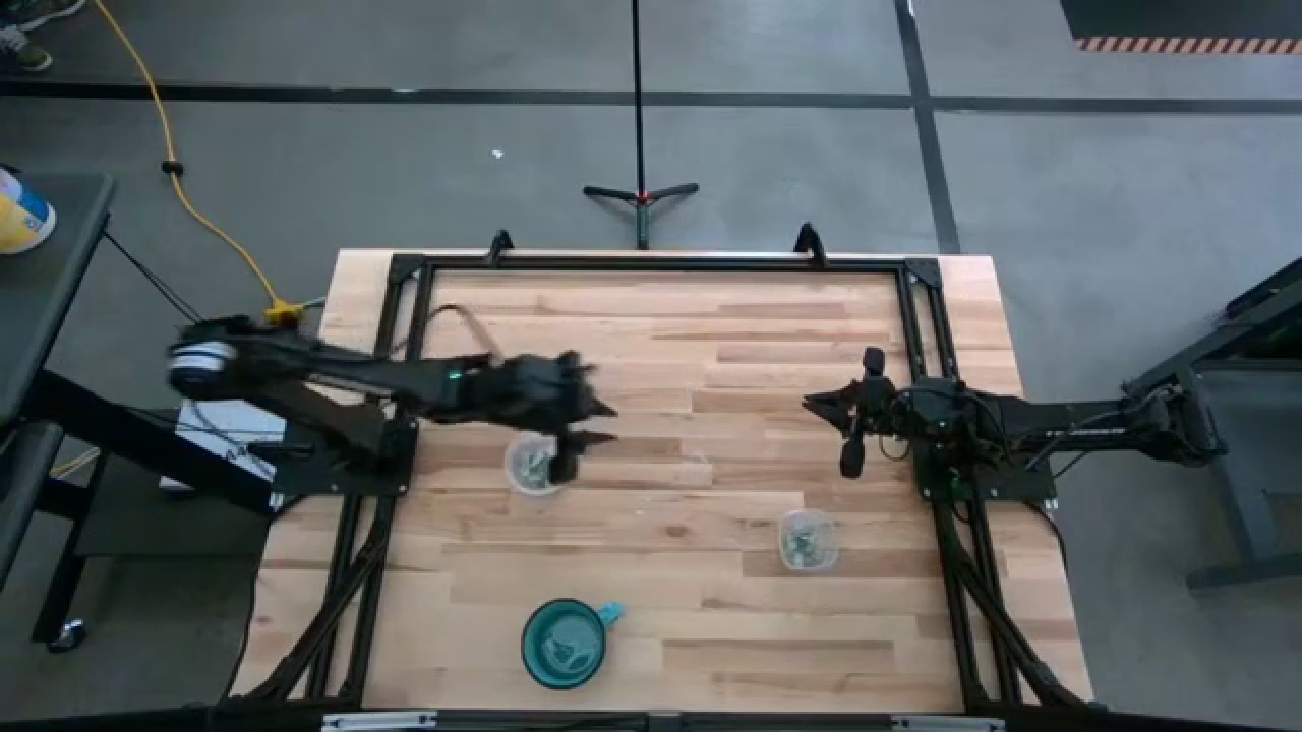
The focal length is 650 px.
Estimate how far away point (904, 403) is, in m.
0.893
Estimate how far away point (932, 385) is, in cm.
81.8
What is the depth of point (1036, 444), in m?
0.888
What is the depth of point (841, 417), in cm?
91.2
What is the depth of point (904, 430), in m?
0.889
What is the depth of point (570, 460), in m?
0.843
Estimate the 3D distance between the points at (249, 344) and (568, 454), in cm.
39.0
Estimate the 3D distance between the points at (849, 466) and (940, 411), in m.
0.145
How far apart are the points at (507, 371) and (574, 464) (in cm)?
16.9
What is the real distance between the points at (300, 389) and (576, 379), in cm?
34.3
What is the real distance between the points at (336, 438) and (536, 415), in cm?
28.5
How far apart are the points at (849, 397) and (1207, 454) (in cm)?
43.6
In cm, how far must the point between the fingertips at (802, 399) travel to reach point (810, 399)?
1.2
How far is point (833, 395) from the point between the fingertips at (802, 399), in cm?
4.6
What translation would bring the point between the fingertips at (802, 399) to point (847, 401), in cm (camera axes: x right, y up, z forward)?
6.1, -0.2, -2.1
